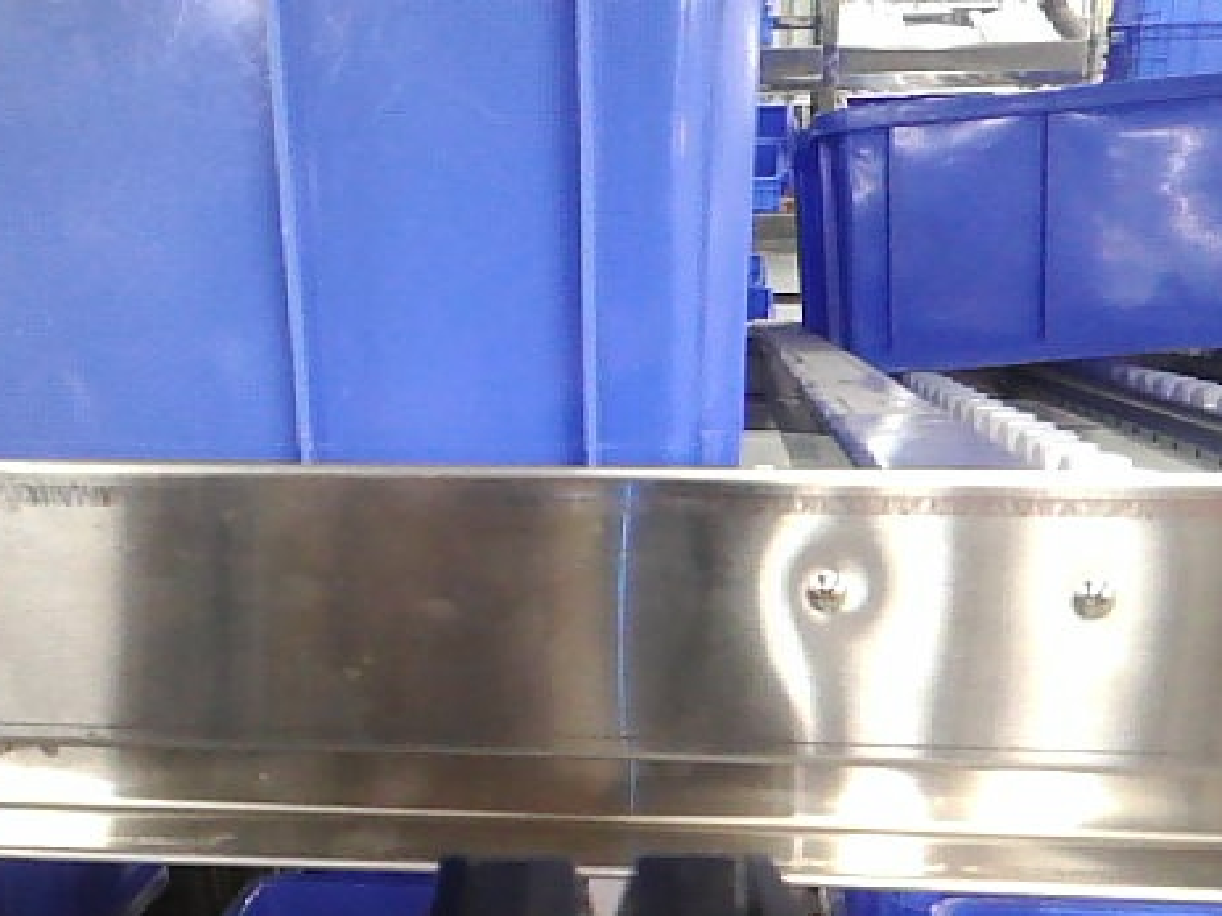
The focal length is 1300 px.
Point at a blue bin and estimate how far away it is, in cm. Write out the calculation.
Location: (1215, 209)
Edges: (1115, 85), (1133, 351)
Apparent size = sqrt((1133 - 1115)^2 + (351 - 85)^2) = 267 px
True size ≈ 16.7 cm
Depth = focal length * true size / apparent size = 1300 * 16.7 / 267 = 81.3 cm
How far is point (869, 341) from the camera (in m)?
0.880
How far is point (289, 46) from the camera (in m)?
0.283
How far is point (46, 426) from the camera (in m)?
0.316
